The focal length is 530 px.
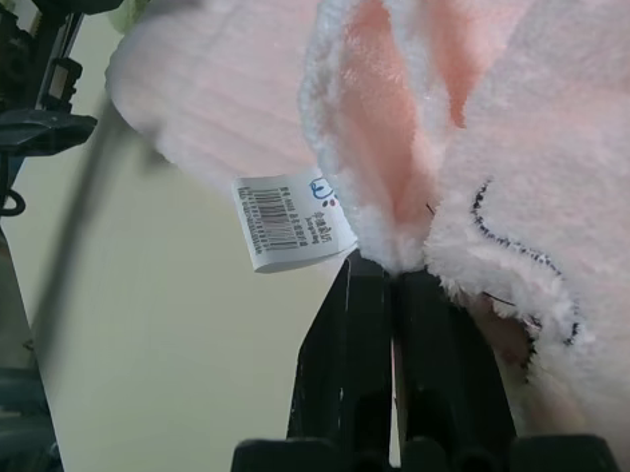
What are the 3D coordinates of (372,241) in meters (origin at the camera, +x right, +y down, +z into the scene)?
(0.013, 0.001, 0.116)

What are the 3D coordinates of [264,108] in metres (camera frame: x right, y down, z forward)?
(-0.022, -0.056, 0.231)

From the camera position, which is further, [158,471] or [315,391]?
[158,471]

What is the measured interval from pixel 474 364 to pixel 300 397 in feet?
0.092

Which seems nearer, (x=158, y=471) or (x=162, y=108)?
(x=158, y=471)

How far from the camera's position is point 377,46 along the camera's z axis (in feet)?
0.431

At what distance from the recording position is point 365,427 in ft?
0.259

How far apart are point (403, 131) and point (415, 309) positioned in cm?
5.3

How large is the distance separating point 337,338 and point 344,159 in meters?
0.046

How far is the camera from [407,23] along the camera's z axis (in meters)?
0.126

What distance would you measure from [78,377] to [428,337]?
0.259 m

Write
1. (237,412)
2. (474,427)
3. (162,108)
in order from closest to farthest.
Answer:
(474,427), (237,412), (162,108)

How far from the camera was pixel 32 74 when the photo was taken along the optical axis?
296 mm

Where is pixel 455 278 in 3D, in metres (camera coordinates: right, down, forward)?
(0.029, 0.009, 0.108)

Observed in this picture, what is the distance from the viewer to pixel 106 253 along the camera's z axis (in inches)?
12.65

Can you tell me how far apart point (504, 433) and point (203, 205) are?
19.6 cm

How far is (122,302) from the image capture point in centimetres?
28.2

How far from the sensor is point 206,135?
26.4cm

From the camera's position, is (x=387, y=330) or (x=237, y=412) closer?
(x=387, y=330)

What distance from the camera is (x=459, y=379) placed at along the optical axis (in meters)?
0.080

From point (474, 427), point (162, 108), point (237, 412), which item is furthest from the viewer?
point (162, 108)

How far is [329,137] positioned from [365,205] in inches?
0.77

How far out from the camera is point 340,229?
0.160 m
